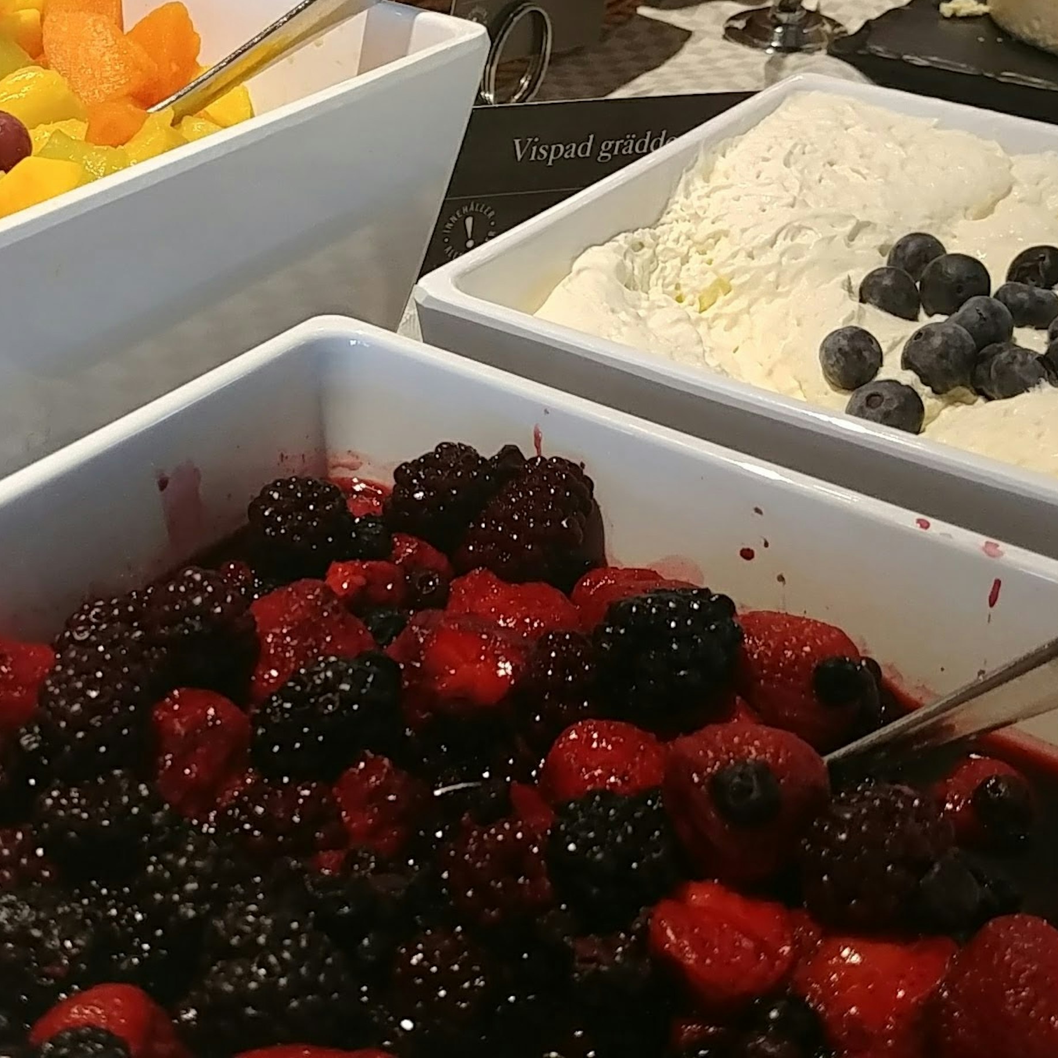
[request] The spot at (758, 648) is how far from the camera, in centimetres? Just the number.
[reply] 38.4
[request] Estimate the camera's range to the blackberry at (21, 947). In centimetres, please. Just the number.
[reply] 32.6
[request] How far away from the viewer does the strawberry at (743, 798) sit, in centimetres? Just the number.
[reply] 33.6
[request] From this vantage point, how far off is the black sign card at (551, 158), in centimetres? Just the number.
[reply] 58.9
[request] From the camera's point of view, is the spot at (484, 497) or the spot at (356, 748) farther away?
[reply] spot at (484, 497)
